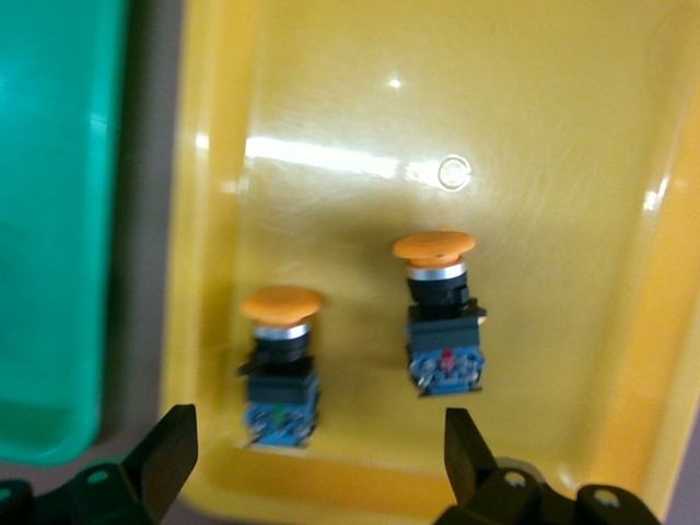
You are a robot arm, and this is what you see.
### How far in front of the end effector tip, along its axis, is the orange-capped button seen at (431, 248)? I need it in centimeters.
About 4.5 cm.

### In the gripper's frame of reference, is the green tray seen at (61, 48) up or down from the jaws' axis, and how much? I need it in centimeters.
Move the gripper 16.4 cm up.

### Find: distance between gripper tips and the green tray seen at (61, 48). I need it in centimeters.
About 22.7 cm.

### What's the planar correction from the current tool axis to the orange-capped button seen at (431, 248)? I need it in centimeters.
Move 4.9 cm right and 6.2 cm up.

